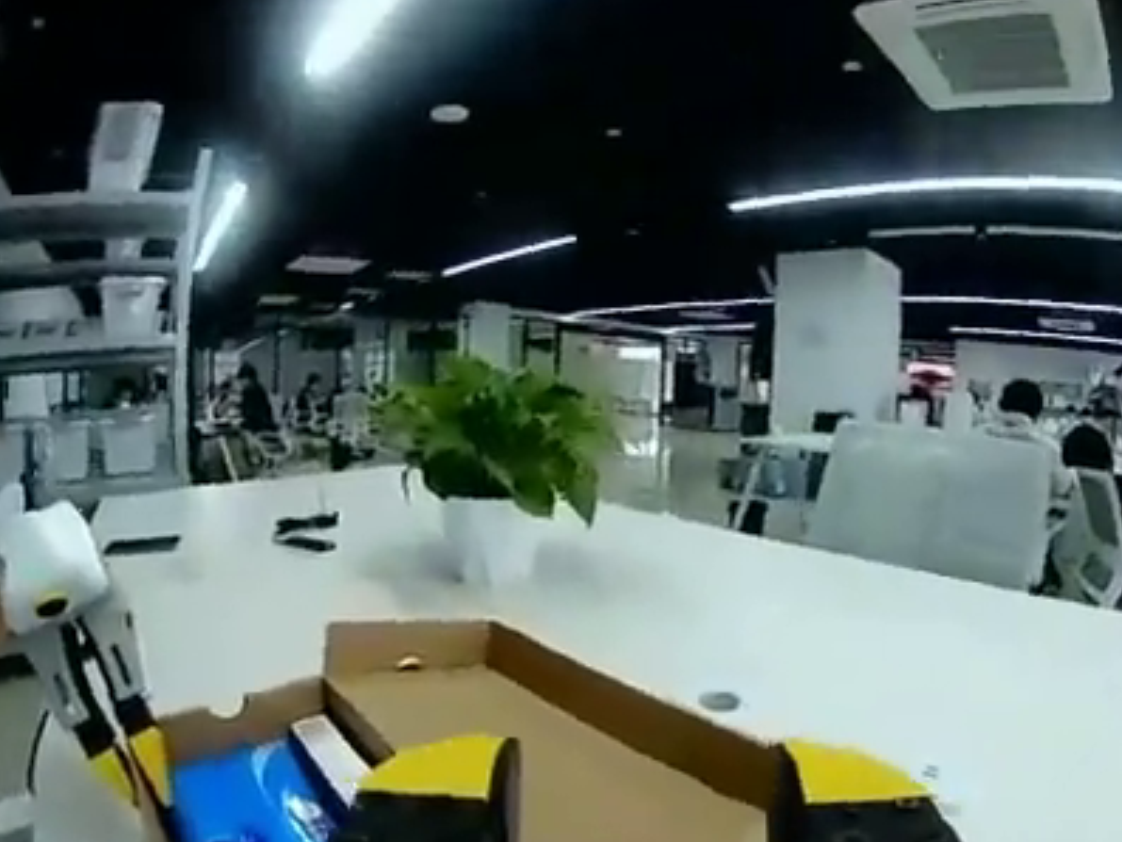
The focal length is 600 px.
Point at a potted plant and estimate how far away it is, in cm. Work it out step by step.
Position in the image: (504, 445)
Endpoints: (437, 495), (598, 406)
Size in the image = √((598 - 437)² + (495 - 406)²) = 184 px
Actual size ≈ 26.3 cm
Distance = focal length × actual size / size in the image = 600 × 26.3 / 184 = 85.8 cm
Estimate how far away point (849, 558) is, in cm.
105.1
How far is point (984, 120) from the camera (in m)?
2.270
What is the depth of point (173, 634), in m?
0.553
